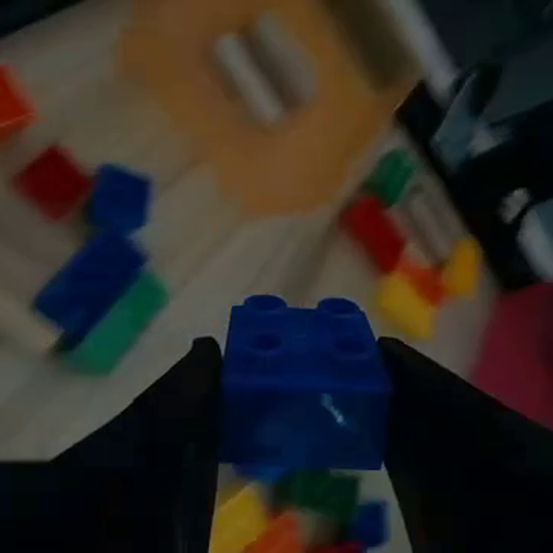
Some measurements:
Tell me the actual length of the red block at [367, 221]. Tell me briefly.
Approximately 7 cm.

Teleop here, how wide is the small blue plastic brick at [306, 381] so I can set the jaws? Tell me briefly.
About 3 cm across.

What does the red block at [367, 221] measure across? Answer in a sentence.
I'd estimate 4 cm.

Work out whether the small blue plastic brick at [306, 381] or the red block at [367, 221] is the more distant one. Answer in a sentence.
The red block is the more distant one.

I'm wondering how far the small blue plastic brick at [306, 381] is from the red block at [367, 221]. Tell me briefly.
About 38 cm, straight-line.

